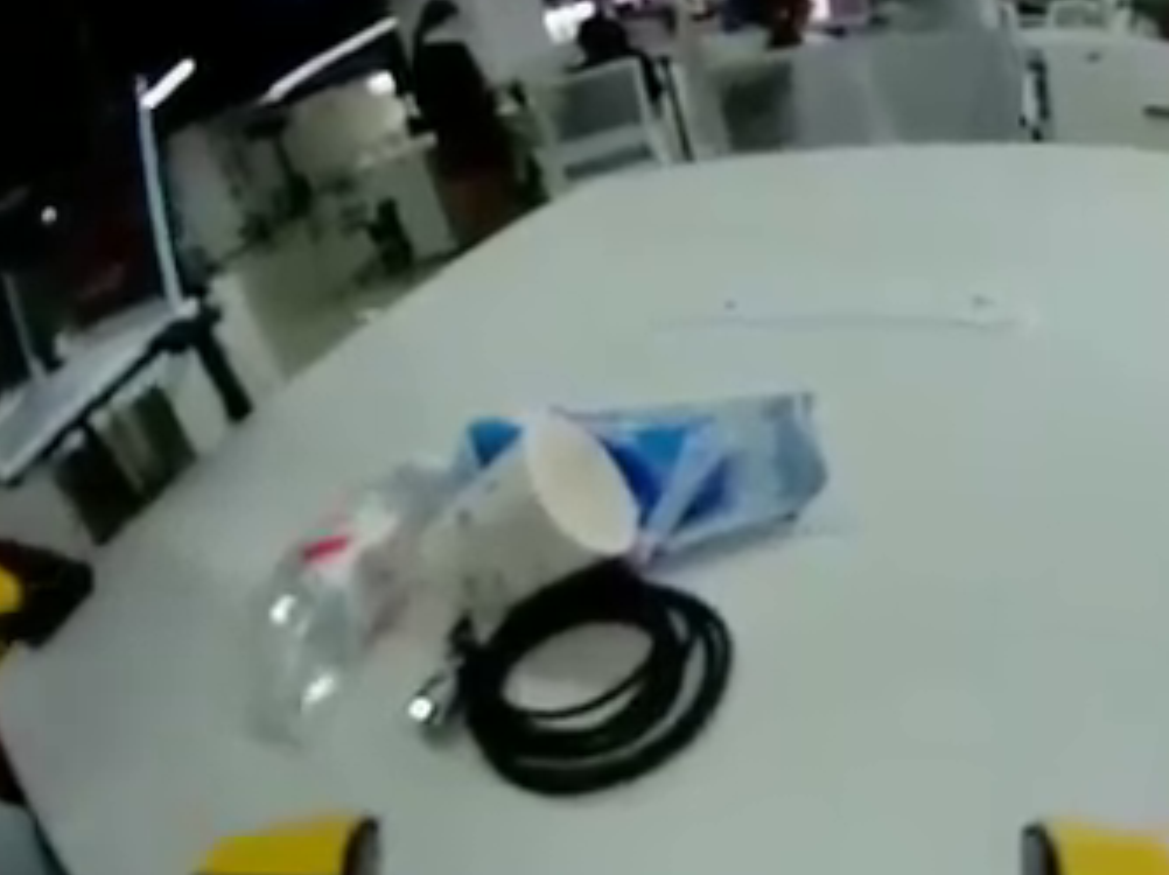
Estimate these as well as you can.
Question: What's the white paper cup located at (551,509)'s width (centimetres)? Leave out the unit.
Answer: 5.3

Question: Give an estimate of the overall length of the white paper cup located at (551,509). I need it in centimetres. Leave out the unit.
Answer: 9.3

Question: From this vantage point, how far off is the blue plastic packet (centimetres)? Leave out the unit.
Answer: 36.6

